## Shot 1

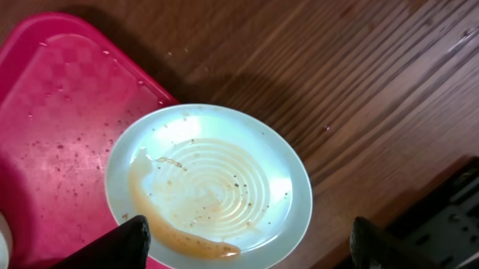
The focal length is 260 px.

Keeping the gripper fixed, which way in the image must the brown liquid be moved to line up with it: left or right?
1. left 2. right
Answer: 2
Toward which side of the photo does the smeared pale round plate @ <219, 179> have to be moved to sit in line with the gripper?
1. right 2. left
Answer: 1
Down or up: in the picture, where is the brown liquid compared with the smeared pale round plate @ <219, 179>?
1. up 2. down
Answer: 2
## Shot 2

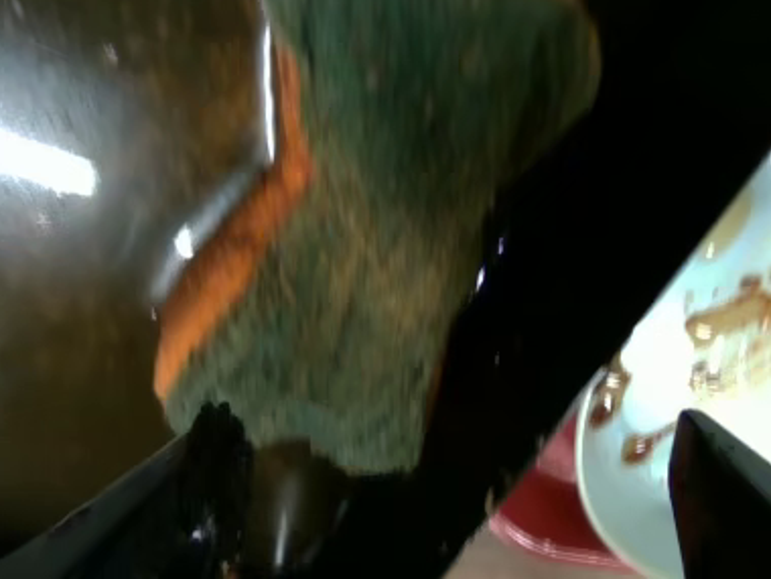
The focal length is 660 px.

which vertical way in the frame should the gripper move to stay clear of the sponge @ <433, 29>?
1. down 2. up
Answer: 1
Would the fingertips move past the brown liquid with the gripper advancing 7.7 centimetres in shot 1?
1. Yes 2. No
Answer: 2
